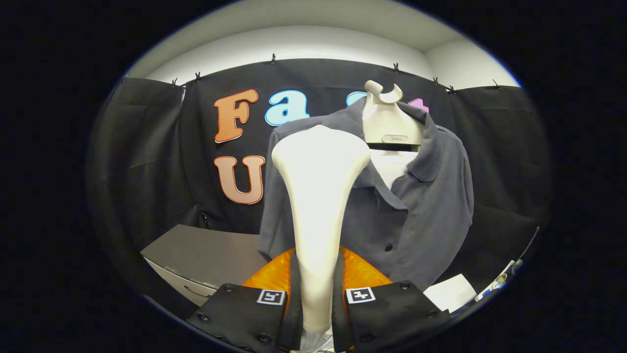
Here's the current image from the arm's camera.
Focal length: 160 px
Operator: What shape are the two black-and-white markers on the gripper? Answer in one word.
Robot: Square
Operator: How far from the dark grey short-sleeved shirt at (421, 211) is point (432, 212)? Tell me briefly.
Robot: 3.0 cm or so.
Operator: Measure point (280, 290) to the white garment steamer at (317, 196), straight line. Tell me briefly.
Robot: Around 7.9 cm.
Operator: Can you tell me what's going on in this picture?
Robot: A gripper holds a smooth white object with a rounded head in front of a dark grey collared shirt, with black curtains and colourful letters behind.
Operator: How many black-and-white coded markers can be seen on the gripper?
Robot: Two markers
